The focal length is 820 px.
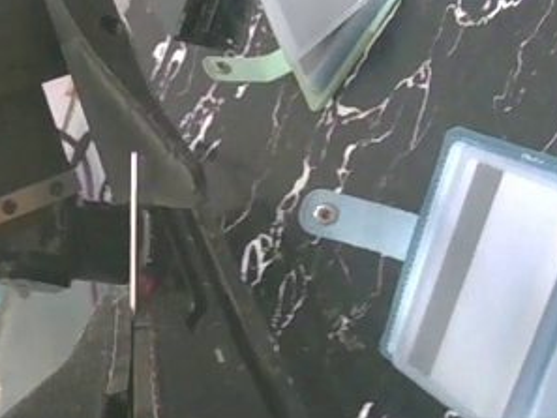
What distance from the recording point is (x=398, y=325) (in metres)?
0.35

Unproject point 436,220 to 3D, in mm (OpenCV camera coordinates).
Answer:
(62, 4, 343)

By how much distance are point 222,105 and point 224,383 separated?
47.1cm

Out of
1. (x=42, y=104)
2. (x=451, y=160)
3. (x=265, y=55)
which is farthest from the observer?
(x=265, y=55)

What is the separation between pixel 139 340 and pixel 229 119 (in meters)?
0.44

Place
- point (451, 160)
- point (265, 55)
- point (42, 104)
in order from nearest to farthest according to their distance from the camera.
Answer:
1. point (42, 104)
2. point (451, 160)
3. point (265, 55)

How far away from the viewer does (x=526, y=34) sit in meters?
0.34

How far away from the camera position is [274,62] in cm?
48.3

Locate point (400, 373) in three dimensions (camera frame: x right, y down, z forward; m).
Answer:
(0.052, 0.072, 0.370)

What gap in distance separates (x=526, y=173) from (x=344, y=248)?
0.420ft

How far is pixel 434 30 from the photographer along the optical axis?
1.255ft

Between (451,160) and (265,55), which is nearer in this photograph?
(451,160)

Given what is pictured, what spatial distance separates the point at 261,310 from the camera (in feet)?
1.56

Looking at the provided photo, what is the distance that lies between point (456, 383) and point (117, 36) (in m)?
0.18

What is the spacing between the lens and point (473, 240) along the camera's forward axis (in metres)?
0.32

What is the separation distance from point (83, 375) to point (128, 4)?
2.321 feet

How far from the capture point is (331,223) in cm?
37.9

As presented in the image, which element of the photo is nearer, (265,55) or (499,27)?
(499,27)

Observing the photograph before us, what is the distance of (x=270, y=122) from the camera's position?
1.633 ft

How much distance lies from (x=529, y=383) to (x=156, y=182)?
0.471 feet

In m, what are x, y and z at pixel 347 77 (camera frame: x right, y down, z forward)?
(0.034, -0.068, 0.434)

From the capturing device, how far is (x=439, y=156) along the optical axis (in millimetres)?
368
